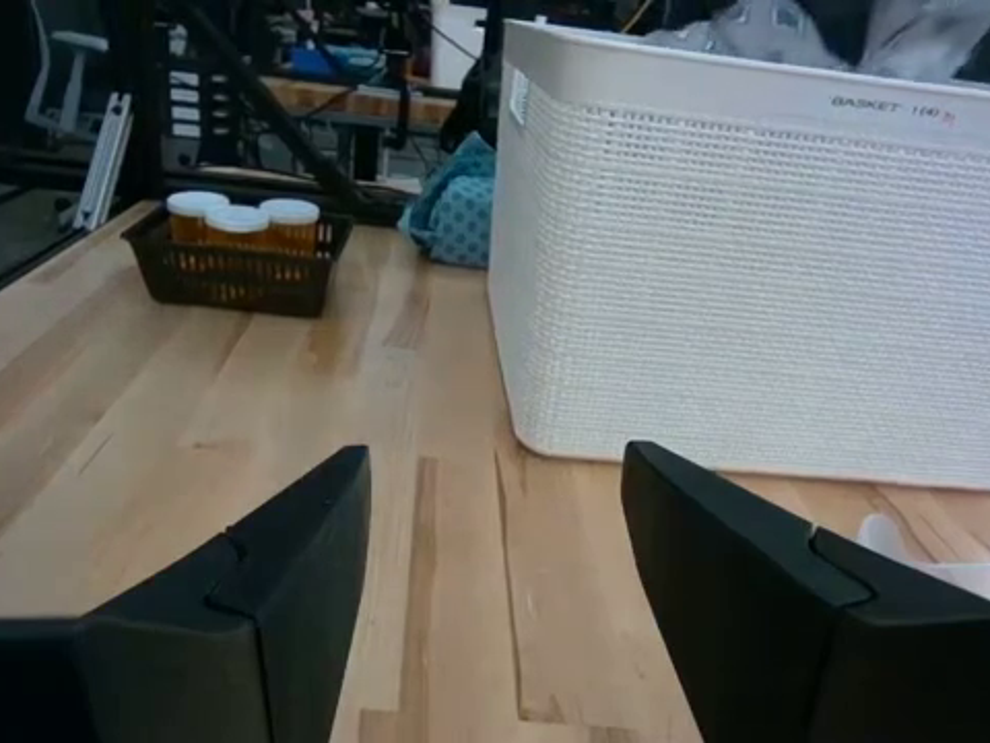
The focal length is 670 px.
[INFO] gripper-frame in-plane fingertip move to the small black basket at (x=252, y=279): left: 15 cm, then down: 5 cm
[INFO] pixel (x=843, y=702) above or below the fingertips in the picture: below
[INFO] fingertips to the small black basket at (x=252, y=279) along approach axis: 38 cm
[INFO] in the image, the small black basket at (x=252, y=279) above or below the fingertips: above
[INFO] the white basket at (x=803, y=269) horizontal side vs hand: right
